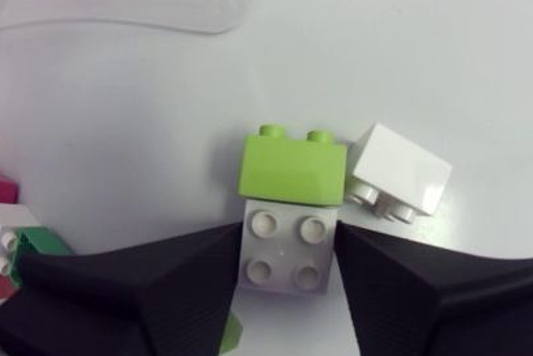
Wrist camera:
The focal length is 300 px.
Which direction, right or left as seen in the image, should the light grey brick @ 286,249 be nudged to get it closer to the white brick @ 400,173?
Answer: right
Which is horizontally closer to the image's right edge, the light grey brick @ 286,249 or the white brick @ 400,173?
Answer: the white brick
Measuring distance in pixels from the image's bottom edge, which of the light grey brick @ 286,249 or the lime brick @ 294,166 is closer?
Answer: the light grey brick
Would a line sliding down from the top of the photo reach the light grey brick @ 286,249 before the lime brick @ 294,166?
Answer: no
